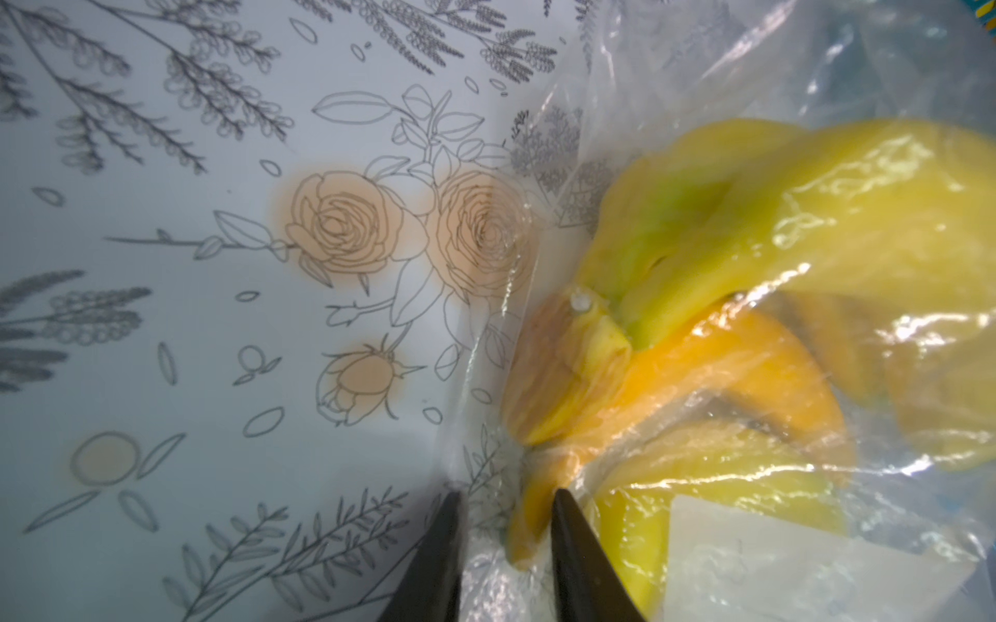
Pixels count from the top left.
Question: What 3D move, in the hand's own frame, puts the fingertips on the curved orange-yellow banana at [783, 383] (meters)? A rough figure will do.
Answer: In the end effector's own frame, reaching the curved orange-yellow banana at [783, 383] takes a move of 0.08m to the right, 0.03m up and 0.02m forward.

